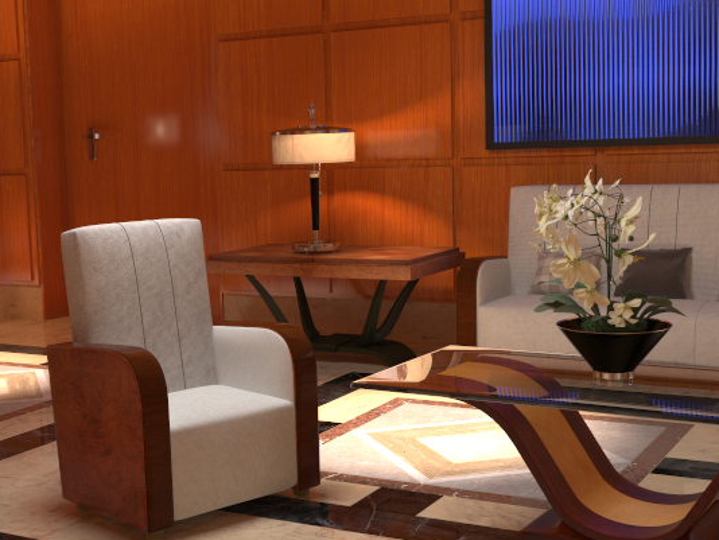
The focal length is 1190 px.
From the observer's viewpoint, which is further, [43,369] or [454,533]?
[43,369]

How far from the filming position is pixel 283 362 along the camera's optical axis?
4.05 meters

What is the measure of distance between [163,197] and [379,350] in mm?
2461

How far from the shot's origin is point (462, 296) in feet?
20.0

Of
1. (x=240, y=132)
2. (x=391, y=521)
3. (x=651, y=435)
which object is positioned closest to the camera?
(x=391, y=521)

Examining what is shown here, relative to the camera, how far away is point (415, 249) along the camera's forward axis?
6586mm

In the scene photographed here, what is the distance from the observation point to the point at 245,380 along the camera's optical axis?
420 centimetres

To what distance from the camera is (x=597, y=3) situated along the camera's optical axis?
20.8 feet

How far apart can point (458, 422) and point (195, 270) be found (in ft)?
4.98

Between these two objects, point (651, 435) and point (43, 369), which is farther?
point (43, 369)

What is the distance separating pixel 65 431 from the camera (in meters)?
3.93

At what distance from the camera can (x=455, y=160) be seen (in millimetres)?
6839

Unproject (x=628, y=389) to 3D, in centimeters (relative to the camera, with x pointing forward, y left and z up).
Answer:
(350, -76, -34)

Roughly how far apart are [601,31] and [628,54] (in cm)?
19

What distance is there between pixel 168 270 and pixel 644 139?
3.07m

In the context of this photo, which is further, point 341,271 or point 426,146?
point 426,146

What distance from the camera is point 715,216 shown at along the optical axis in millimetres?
5955

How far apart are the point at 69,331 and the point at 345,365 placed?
7.53 ft

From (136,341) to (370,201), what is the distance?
321cm

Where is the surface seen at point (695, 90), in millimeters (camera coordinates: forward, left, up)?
(6163, -1661, 890)

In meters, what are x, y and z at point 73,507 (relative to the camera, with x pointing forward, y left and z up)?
(4.04, 0.99, -0.82)

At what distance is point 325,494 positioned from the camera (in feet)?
13.6

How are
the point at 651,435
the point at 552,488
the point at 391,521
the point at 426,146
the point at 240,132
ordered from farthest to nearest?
the point at 240,132 > the point at 426,146 > the point at 651,435 > the point at 391,521 > the point at 552,488
